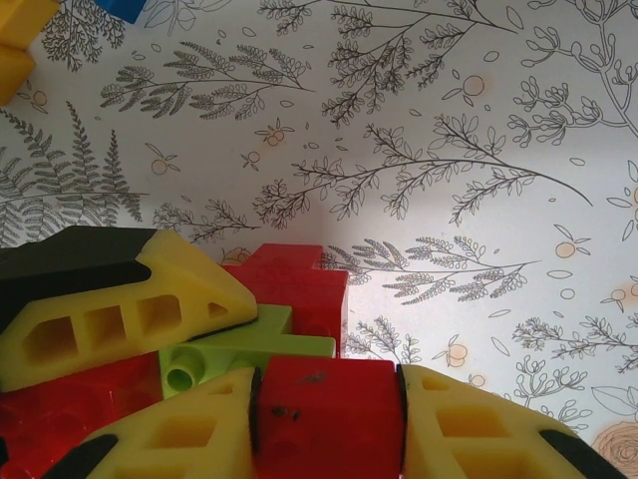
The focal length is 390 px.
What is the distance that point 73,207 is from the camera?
0.217 metres

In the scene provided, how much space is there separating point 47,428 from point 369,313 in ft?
0.481

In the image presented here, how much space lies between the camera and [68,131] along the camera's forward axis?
20.7 centimetres

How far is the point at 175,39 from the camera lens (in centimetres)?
18.8

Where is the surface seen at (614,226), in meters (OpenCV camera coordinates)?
(0.137, -0.006, 0.180)

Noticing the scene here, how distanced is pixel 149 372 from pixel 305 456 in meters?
0.048

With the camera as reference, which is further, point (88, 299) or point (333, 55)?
point (333, 55)

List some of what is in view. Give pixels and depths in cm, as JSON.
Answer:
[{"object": "red brick", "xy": [324, 414], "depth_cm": 8.0}, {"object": "green brick", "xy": [249, 349], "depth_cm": 10.2}]

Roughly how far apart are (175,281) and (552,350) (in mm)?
190

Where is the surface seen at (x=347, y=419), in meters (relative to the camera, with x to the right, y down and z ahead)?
(0.005, 0.037, 0.080)

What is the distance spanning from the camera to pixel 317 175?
19.4cm

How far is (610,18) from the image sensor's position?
0.162 meters

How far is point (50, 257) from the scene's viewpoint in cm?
9.8

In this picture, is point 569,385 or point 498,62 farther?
point 569,385

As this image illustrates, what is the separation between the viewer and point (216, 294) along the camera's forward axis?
108mm

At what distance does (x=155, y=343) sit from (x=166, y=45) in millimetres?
154

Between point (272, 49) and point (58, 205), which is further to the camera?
point (58, 205)

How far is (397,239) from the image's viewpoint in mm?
196
